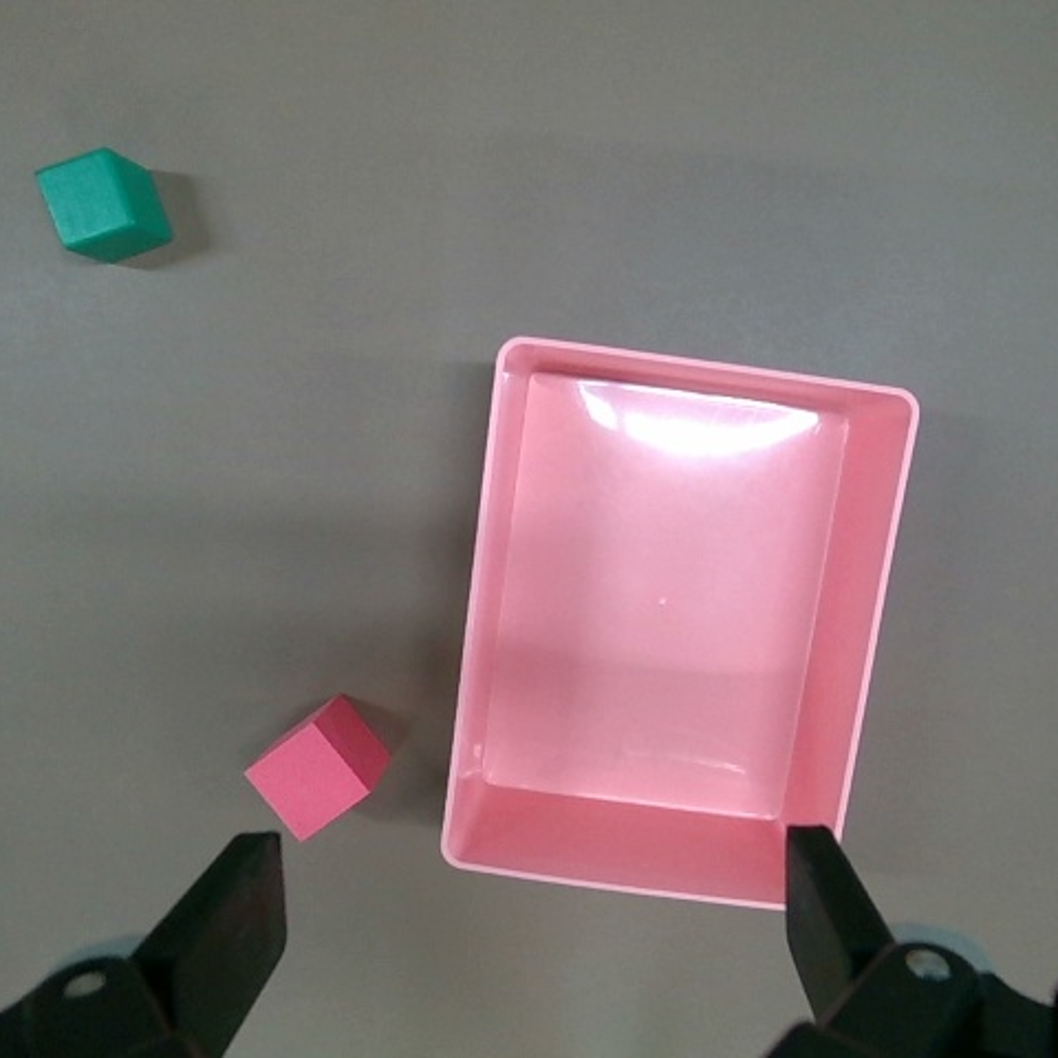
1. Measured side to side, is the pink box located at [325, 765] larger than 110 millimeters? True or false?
false
